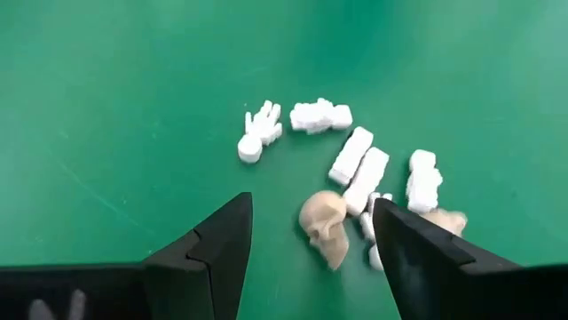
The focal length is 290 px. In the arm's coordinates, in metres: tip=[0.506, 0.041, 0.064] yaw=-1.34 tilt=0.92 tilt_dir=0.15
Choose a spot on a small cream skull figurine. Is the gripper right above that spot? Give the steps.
Small cream skull figurine: at (324, 209)
Going straight down, the gripper lands at: (301, 233)
Offset right in the picture ~ 0.009 m
Offset up in the picture ~ 0.009 m
Picture right, in the arm's axes = (cos(yaw), sin(yaw)) = (cos(-1.34), sin(-1.34)) = (0.229, -0.973)
Picture up, in the arm's axes = (-sin(yaw), cos(yaw)) = (0.973, 0.229)
Move = offset right * picture right + offset up * picture up = 0.009 * (0.229, -0.973) + 0.009 * (0.973, 0.229) = (0.011, -0.007) m
Goal = tip + move = (0.506, 0.041) + (0.011, -0.007) = (0.517, 0.034) m
Length of the move = sqrt(0.011**2 + (-0.007)**2) = 0.013 m
Lined up (within 0.02 m)? 0.013 < 0.02, so yes
